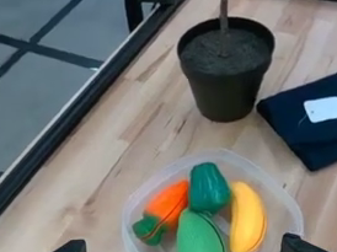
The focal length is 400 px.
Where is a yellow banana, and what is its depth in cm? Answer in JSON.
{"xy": [246, 220], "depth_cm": 42.3}
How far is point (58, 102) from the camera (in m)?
1.920
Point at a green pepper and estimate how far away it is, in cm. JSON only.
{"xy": [209, 188], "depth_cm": 43.0}
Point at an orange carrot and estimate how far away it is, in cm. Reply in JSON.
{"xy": [164, 208], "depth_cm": 44.5}
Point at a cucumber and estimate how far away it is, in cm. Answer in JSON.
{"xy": [199, 250], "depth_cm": 39.7}
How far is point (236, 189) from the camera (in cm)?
45.0
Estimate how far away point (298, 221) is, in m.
0.406
